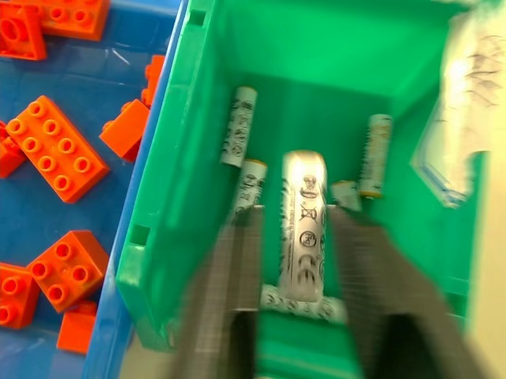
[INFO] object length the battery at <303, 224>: 0.050 m
